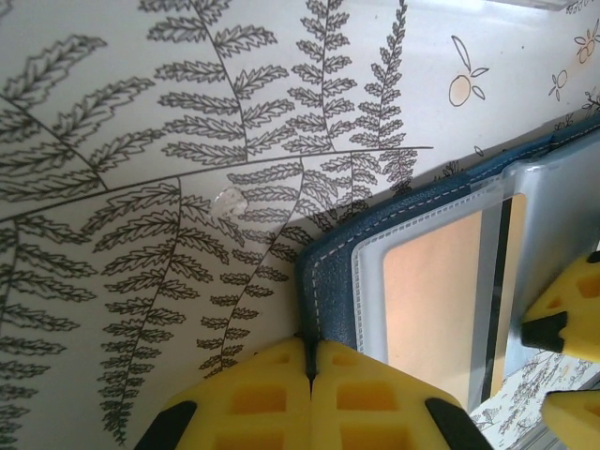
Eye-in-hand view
Determine whether the spot at (362, 127) or the spot at (521, 241) is closer to the camera. Answer: The spot at (362, 127) is closer to the camera.
Tell me by how much the spot at (563, 337) is farther from the camera than the spot at (241, 342). Answer: Just about 2.1 in.
What's the range from the camera to the spot at (499, 51)? Answer: 3.9 in or so.
Please estimate how far the spot at (499, 51) lies from the spot at (241, 342). Answer: It comes to 4.0 in.
For the spot at (411, 67) and the spot at (469, 373), whose distance to the camera is larger? Answer: I think the spot at (469, 373).
